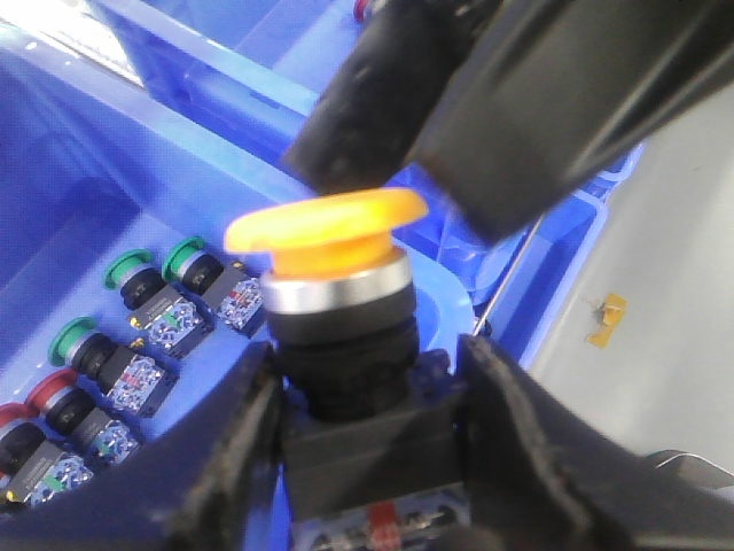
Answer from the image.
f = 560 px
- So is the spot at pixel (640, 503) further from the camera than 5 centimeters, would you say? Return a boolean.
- true
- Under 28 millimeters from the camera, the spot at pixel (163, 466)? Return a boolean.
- false
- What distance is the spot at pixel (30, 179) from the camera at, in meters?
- Looks like 0.389 meters.
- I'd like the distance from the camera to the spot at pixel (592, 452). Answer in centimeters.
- About 7.4 centimeters.
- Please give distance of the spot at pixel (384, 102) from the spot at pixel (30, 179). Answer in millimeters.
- Somewhere around 339 millimeters.
